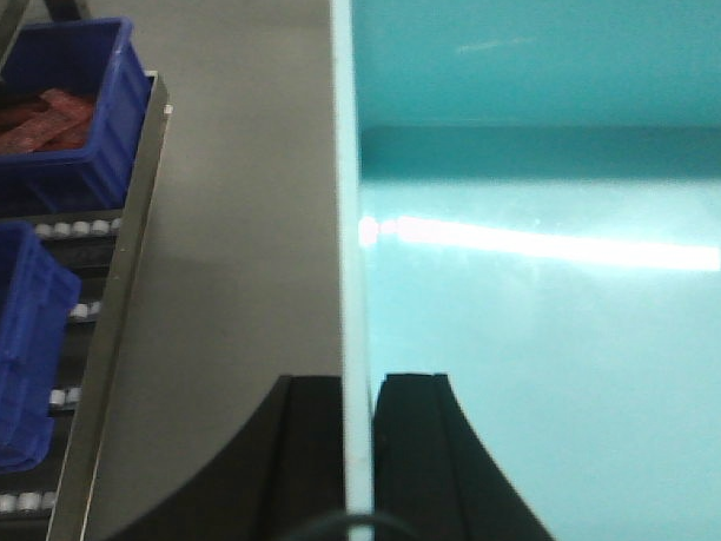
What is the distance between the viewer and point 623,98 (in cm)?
22.8

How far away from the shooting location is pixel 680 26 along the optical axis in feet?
0.700

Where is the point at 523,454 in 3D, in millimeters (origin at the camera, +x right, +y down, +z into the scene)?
(55, 61, 201)

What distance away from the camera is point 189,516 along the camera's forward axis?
7.4cm

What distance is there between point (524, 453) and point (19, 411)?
891 millimetres

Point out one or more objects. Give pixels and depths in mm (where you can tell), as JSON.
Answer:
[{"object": "rack", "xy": [114, 314]}, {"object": "bin", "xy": [555, 341], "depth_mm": 201}]

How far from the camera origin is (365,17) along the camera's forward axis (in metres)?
0.204

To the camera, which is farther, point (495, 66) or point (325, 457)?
point (495, 66)

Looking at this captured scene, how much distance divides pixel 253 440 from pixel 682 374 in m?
0.174

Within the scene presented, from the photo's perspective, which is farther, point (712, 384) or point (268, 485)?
point (712, 384)

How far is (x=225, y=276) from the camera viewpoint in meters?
1.024

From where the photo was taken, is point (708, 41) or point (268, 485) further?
point (708, 41)

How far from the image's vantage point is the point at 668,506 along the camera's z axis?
0.190 metres

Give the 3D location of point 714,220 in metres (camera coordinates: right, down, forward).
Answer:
(0.135, -0.019, 0.227)

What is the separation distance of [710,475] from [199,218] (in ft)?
3.093

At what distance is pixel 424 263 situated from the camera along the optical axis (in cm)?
21.9

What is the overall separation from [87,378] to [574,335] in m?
0.902

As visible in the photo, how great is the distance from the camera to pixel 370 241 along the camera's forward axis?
23.6 centimetres
